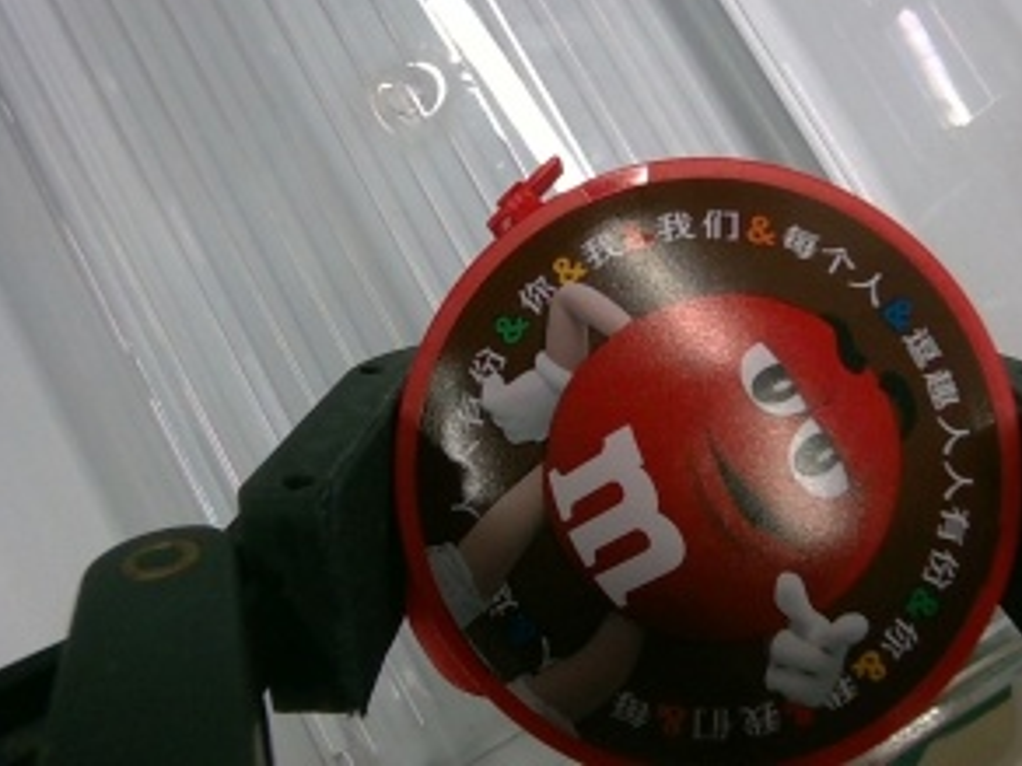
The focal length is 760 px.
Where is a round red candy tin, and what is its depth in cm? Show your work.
Position in the image: (708, 442)
Endpoints: (400, 461), (1016, 461)
Span in pixels = 1016 - 400 = 616 px
True span ≈ 5.6 cm
Depth = focal length * true span / span in pixels = 760 * 5.6 / 616 = 6.9 cm
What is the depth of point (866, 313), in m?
0.07
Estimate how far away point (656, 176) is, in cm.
7.0
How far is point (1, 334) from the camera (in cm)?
15.4
